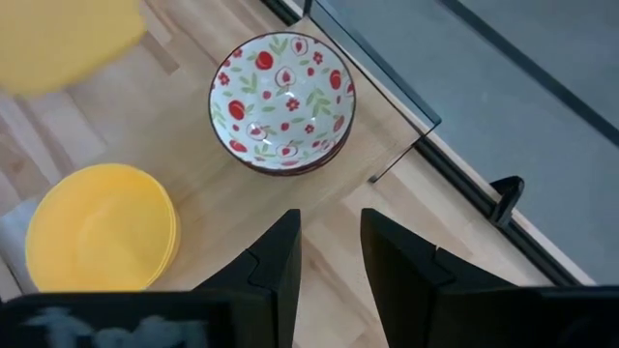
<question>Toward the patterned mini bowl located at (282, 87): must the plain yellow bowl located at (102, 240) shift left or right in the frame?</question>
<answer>Right.</answer>
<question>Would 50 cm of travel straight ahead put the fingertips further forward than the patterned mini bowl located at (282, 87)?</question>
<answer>Yes.</answer>
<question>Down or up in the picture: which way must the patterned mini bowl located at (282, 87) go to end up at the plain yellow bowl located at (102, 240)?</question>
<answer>Down.</answer>
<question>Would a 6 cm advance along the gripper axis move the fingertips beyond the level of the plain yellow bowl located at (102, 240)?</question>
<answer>No.</answer>
